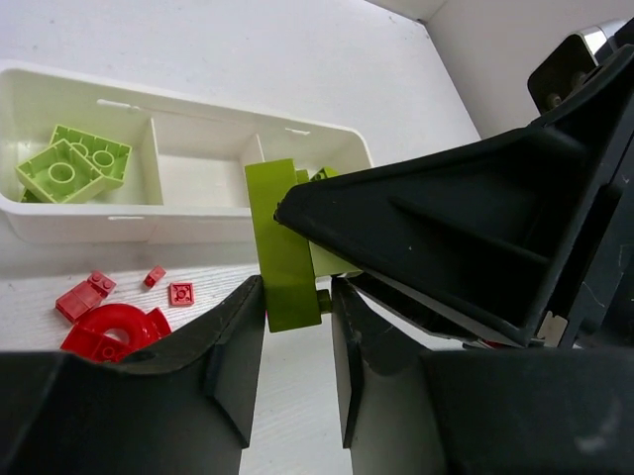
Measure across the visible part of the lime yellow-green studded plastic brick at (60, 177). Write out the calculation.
Actual size ≈ 3.4 cm
Endpoints: (34, 194), (88, 160)
Apparent size = √((88 − 34)² + (194 − 160)²) = 64 px
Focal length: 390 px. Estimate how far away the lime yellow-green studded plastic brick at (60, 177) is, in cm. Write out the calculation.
Depth = focal length × actual size ÷ apparent size = 390 × 3.4 ÷ 64 = 20.7 cm
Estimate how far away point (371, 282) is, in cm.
17.5
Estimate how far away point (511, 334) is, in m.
0.103
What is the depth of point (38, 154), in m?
0.217
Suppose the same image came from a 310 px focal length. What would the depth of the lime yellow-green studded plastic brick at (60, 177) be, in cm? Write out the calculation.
Depth = focal length × actual size ÷ apparent size = 310 × 3.4 ÷ 64 = 16.5 cm
